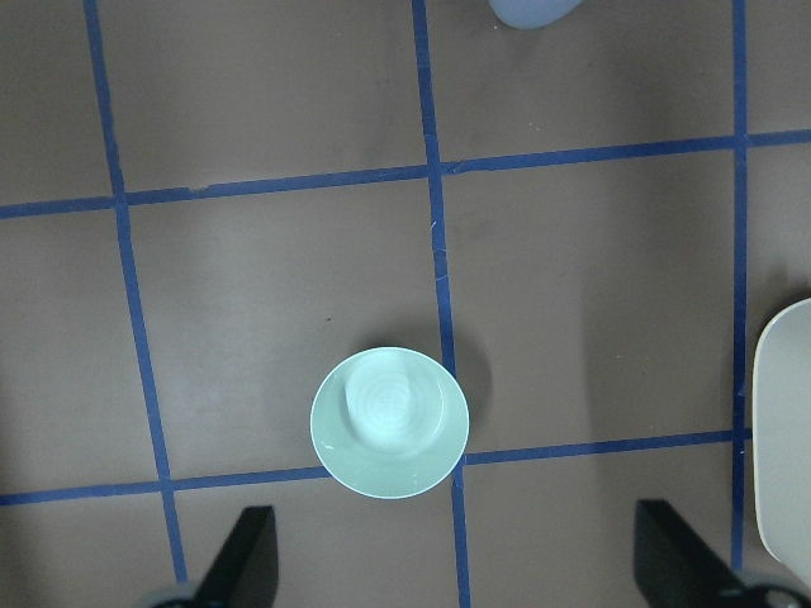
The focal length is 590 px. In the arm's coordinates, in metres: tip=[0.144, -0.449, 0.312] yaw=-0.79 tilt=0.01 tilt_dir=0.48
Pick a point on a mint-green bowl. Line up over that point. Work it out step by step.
Mint-green bowl: pixel (389, 423)
Going straight down, the gripper lands at: (423, 336)
Offset right in the picture ≈ -0.029 m
Offset up in the picture ≈ -0.072 m
Picture right, in the arm's axes = (cos(yaw), sin(yaw)) = (cos(-0.79), sin(-0.79)) = (0.704, -0.710)
Picture up, in the arm's axes = (-sin(yaw), cos(yaw)) = (0.710, 0.704)
Move = offset right × picture right + offset up × picture up = -0.029 × (0.704, -0.710) + (-0.072) × (0.710, 0.704) = (-0.072, -0.030) m
Goal = tip + move = (0.144, -0.449) + (-0.072, -0.030) = (0.072, -0.479) m
Length of the move = √((-0.072)² + (-0.030)²) = 0.078 m
Lined up before moving (within 0.02 m)? 0.078 ≥ 0.02, so no
